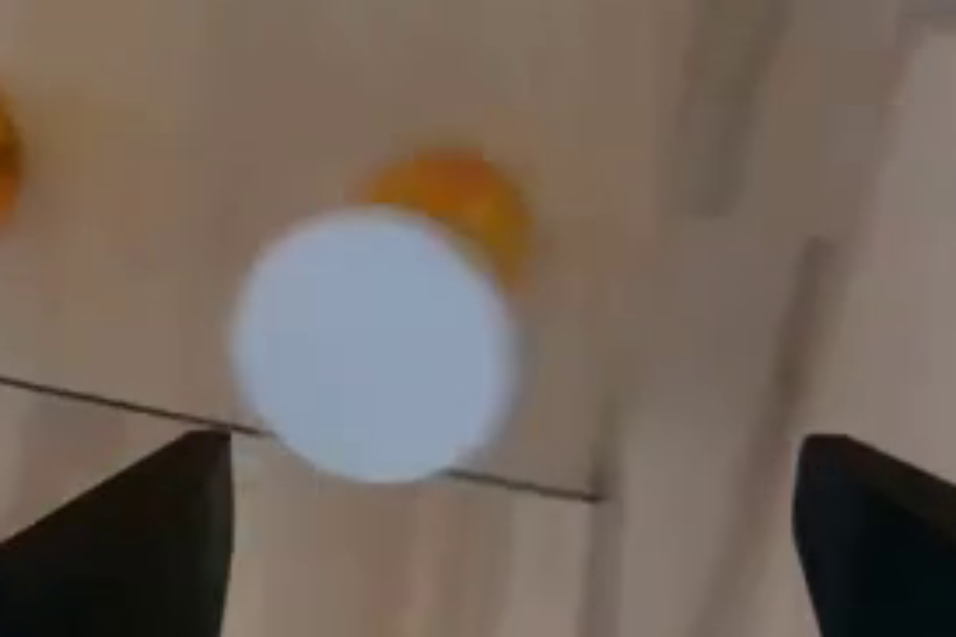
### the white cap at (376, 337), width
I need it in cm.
4.4 cm

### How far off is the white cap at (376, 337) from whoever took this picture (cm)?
17.3 cm

